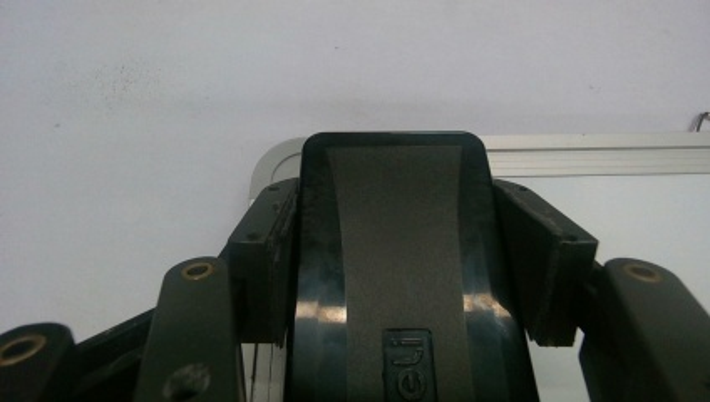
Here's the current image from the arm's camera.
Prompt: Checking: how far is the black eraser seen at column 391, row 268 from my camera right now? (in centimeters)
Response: 7.5cm

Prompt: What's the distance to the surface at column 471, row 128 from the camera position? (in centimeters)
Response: 15.0cm

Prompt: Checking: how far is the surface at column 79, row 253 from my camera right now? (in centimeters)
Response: 12.3cm

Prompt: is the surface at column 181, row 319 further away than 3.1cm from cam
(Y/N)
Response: Y

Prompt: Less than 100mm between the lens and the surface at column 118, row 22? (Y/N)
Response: N

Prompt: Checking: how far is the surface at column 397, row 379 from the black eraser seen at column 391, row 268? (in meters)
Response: 0.021m

